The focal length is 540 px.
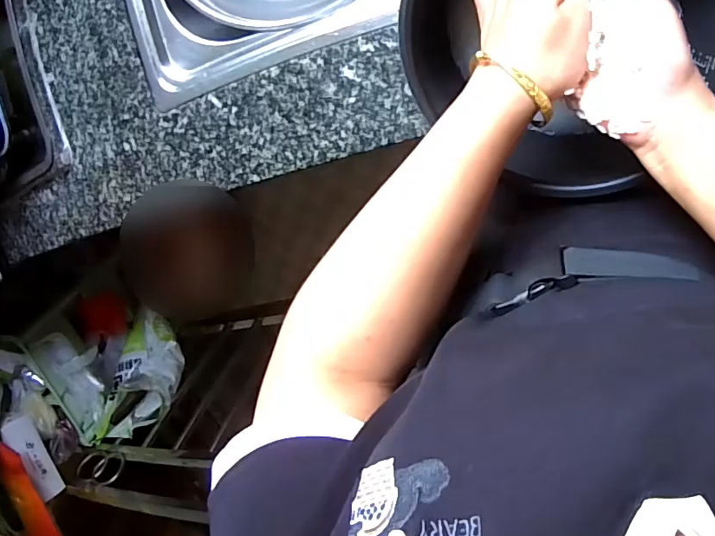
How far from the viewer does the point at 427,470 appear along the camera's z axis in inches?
7.12

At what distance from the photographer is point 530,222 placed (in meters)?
0.376

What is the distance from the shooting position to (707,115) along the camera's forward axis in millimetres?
234

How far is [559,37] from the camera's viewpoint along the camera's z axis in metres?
0.259

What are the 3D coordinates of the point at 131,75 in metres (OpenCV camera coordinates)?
(-0.271, -0.202, 0.546)

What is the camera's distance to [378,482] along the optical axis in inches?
7.59

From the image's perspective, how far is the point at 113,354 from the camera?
4.439 feet

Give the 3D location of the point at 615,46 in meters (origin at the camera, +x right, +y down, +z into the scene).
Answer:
(0.143, -0.127, 0.260)

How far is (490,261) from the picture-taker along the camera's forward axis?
0.371m

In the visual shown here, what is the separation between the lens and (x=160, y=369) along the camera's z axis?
1232 millimetres

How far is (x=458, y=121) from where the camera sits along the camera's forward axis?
0.294 metres
